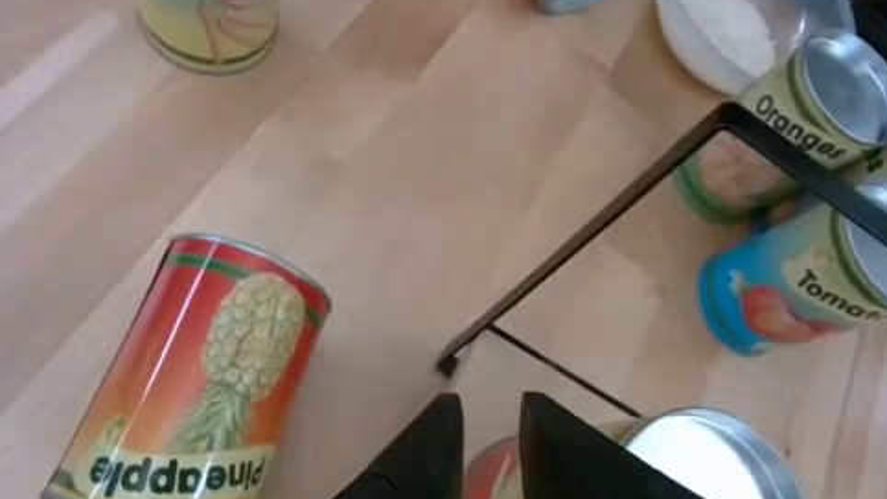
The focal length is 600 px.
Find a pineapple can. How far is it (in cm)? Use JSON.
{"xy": [208, 13], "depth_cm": 26.4}
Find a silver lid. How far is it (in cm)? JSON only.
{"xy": [854, 87], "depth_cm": 30.3}
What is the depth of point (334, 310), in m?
0.283
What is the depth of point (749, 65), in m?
0.406
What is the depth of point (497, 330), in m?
0.306
